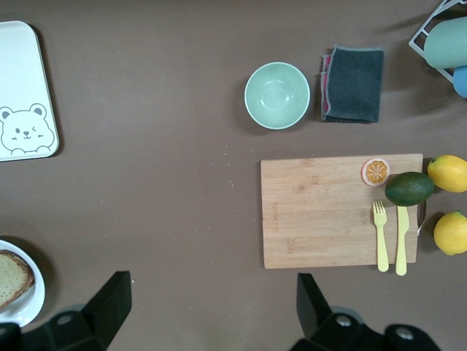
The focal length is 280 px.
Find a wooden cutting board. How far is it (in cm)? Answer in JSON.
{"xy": [318, 224], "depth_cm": 59.5}
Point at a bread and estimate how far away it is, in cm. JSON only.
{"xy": [17, 276], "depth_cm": 60.7}
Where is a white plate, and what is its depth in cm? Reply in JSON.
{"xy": [23, 310], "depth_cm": 64.8}
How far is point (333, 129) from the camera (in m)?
0.57
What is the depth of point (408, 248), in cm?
59.8
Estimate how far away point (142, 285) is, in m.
0.65
